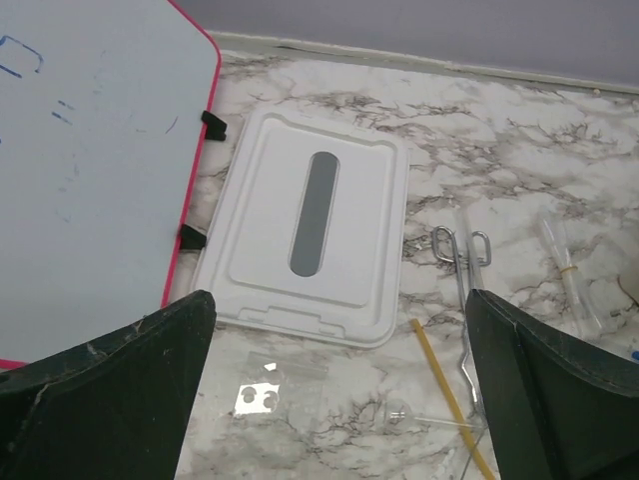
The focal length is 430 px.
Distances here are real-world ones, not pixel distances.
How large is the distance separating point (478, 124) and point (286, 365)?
0.45 meters

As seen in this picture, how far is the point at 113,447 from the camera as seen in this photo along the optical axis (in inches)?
3.53

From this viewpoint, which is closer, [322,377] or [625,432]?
[625,432]

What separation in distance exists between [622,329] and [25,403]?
614 mm

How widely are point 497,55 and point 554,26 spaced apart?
92 millimetres

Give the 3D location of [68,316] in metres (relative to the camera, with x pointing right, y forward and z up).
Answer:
(-0.195, 0.355, -0.060)

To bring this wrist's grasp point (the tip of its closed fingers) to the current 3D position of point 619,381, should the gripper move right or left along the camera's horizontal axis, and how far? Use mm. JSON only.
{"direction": "right", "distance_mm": 42}

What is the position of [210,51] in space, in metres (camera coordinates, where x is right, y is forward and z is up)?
(-0.135, 0.557, 0.235)

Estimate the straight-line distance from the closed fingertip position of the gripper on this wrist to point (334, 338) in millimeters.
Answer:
306

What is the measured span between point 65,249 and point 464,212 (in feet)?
1.43

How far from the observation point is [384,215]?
51.7cm

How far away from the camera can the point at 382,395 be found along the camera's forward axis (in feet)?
1.42

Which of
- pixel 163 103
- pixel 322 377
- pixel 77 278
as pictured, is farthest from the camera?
pixel 163 103

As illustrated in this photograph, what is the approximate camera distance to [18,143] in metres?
0.35

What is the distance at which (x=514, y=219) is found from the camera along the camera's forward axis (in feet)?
1.83

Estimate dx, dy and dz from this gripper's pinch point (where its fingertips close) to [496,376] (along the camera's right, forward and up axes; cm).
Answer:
(4.1, -3.4, -1.7)

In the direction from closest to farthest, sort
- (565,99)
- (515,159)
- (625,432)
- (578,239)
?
(625,432), (578,239), (515,159), (565,99)

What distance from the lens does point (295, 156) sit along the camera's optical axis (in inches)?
21.17

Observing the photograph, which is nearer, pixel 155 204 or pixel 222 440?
pixel 222 440

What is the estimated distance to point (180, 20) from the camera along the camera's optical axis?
0.52m

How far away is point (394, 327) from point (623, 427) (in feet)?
1.36

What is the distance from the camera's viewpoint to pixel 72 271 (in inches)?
14.38

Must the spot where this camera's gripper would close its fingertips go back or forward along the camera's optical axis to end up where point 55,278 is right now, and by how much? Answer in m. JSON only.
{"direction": "forward", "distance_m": 0.206}

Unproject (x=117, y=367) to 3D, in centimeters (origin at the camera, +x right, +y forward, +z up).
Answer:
(-4.1, 9.1, -2.6)

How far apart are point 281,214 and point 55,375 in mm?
419

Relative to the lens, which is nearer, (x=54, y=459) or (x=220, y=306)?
(x=54, y=459)

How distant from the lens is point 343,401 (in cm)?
42.6
